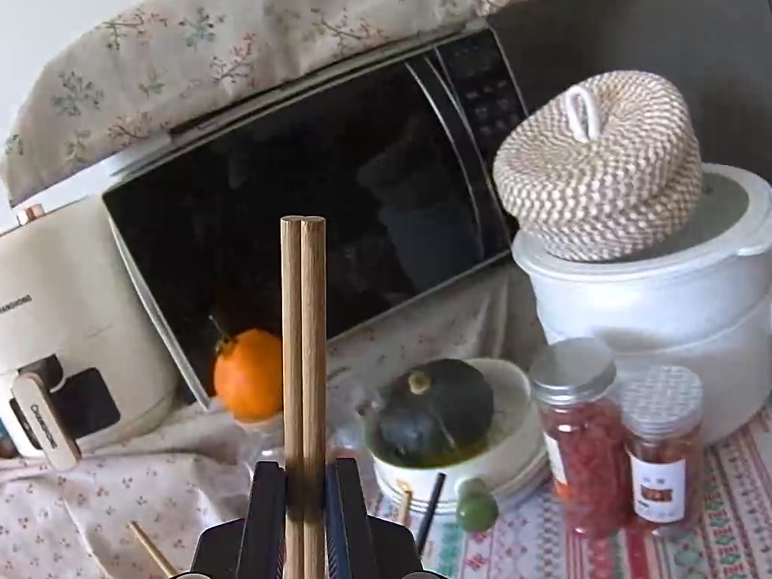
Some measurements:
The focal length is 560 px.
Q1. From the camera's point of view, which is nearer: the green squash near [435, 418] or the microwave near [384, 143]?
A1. The green squash is nearer the lens.

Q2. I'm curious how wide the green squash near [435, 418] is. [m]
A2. That'd be about 0.098 metres.

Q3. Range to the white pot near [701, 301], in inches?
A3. 12.2 inches.

